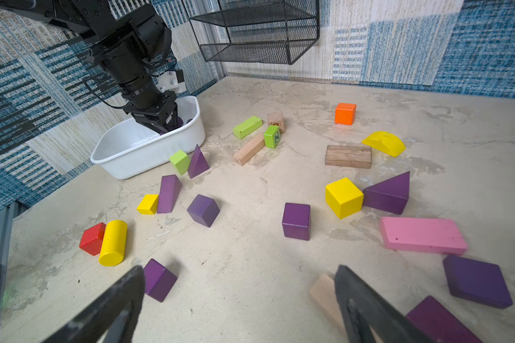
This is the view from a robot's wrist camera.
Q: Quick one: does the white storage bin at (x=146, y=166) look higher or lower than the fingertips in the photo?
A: higher
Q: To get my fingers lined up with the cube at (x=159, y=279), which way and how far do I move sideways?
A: 9.4 centimeters to the left
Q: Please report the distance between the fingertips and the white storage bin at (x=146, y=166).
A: 38.1 centimeters
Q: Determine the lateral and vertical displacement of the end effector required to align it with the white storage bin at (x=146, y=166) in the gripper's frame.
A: 20.4 centimeters to the left, 9.0 centimeters down
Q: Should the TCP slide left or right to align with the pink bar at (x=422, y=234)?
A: right
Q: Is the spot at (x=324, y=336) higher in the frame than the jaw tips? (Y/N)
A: N
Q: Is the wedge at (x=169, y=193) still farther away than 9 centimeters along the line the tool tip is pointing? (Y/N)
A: Y
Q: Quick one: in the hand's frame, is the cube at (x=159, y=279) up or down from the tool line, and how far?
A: 11.5 centimeters down
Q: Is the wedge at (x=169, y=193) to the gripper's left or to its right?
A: left
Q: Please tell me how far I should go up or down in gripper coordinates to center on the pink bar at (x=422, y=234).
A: 5.1 centimeters down
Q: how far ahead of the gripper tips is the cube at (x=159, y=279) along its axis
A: 8.2 centimeters
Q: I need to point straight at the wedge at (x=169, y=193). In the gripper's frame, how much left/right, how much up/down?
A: 12.7 centimeters to the left, 9.7 centimeters down
